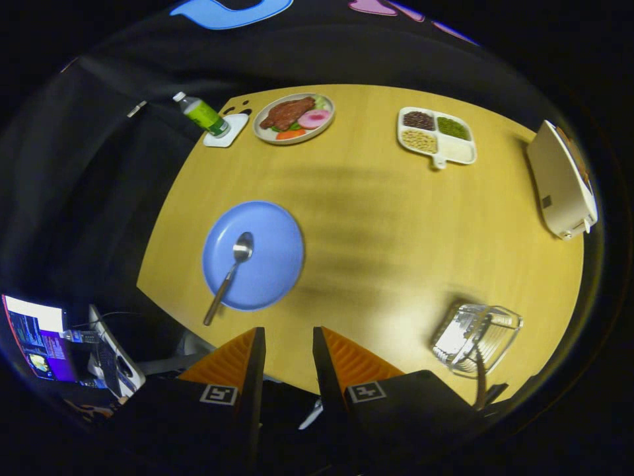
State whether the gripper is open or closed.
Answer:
The gripper is open.
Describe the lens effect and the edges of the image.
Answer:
Fisheye distortion with dark edges.
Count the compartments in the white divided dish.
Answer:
The white divided dish has four compartments.
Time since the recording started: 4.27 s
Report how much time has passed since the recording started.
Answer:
4.27 s have passed since the recording started.
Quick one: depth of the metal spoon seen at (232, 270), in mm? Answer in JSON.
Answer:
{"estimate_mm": 366}
